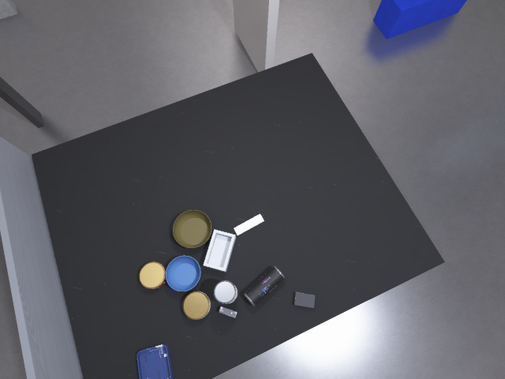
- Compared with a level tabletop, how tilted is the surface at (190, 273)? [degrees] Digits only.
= 0
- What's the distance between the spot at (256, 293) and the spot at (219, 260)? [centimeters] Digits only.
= 16.8
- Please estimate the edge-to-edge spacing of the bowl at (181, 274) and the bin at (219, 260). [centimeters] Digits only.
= 1.2
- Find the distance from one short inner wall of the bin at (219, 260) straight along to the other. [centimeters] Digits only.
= 10.5
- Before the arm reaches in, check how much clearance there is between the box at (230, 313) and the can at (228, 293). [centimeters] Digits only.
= 1.2
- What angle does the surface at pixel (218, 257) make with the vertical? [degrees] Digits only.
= 90
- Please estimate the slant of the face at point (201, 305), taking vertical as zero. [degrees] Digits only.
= 90
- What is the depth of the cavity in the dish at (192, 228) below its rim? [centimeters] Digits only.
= 4.1
